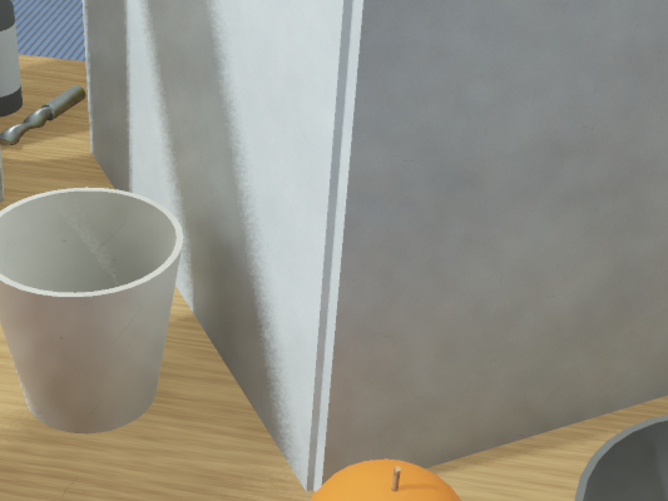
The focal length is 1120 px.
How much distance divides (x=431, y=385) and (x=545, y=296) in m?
0.061

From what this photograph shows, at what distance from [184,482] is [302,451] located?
2.13 inches

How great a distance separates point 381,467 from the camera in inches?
16.47

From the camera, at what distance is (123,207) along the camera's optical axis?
524mm

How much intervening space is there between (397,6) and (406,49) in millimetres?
16

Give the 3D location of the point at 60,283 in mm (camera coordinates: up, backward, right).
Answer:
(-16, -537, -132)

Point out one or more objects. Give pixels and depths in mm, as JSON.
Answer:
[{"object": "cup", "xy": [84, 335], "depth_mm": 467}]

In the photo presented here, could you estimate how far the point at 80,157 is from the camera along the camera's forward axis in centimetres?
72.7

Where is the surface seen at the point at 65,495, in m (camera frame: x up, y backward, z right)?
(-0.105, -0.476, -0.115)

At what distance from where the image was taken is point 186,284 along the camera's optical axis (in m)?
0.594

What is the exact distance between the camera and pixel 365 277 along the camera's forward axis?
42.8 cm

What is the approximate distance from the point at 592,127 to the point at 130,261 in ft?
0.736

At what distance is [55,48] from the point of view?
7.932 feet

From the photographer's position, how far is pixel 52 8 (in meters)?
2.610

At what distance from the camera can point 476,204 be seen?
435mm
